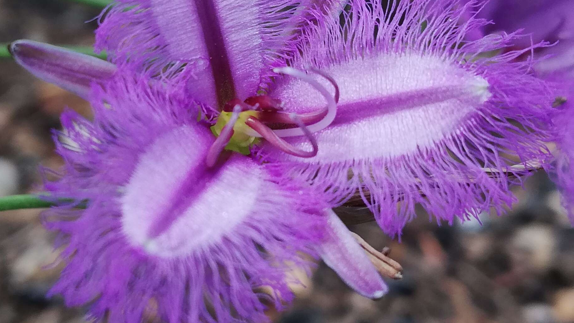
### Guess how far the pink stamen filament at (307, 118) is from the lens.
6.6 centimetres

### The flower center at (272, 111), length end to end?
1.0 centimetres

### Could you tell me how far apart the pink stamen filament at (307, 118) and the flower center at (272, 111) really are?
0.3 centimetres

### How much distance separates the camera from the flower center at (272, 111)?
6.8 centimetres

